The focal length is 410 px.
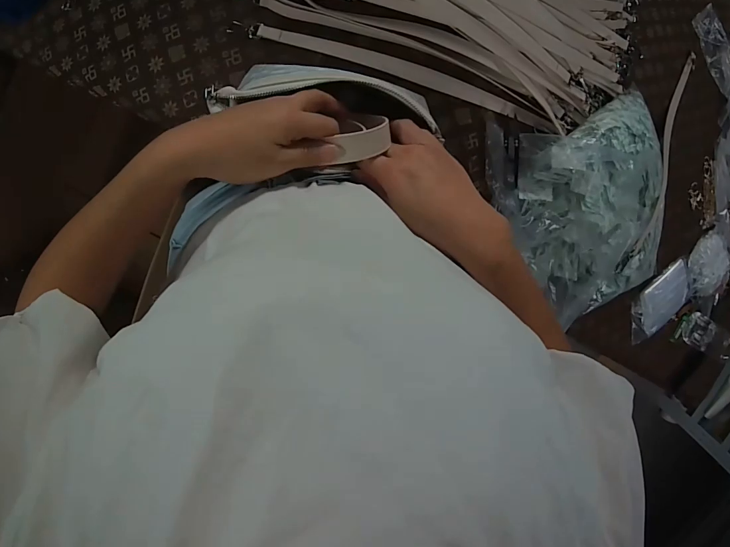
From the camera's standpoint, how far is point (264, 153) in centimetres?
25.8

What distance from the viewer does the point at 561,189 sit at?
499 mm

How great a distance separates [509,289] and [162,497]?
0.887 ft

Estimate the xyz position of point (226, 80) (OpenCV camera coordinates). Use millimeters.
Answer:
(-173, -242, 450)

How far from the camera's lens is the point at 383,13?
42.6 centimetres

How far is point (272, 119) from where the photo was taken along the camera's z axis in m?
0.25

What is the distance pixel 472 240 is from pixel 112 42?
509mm

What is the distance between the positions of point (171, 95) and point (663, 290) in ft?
2.86

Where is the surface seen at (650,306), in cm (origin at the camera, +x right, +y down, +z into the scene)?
(53.8, 7.5, 62.9)

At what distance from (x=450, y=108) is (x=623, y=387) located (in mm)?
410

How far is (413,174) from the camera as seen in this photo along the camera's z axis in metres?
0.30

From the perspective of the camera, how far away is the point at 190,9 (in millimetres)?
406

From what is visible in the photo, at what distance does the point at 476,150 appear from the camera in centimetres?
51.7

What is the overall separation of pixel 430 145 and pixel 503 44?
26.3 cm

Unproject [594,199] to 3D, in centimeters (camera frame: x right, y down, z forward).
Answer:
(31.2, -9.2, 48.2)

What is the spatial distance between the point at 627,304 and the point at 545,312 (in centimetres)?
44.6

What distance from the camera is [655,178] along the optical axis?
0.49 metres

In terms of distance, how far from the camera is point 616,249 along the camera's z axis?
0.52 m
